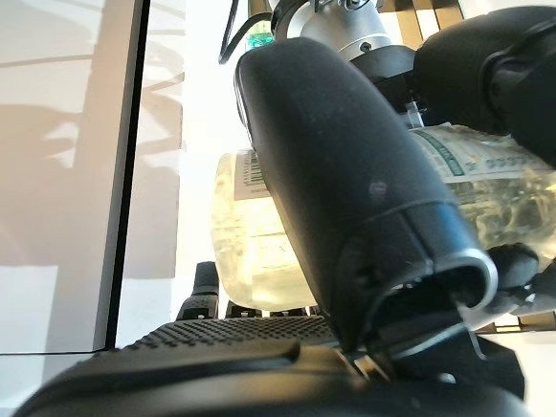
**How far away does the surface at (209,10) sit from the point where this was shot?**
roughly 27.8 centimeters

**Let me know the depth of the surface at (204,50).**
roughly 26.4 centimeters

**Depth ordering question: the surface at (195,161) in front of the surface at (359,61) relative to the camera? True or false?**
false

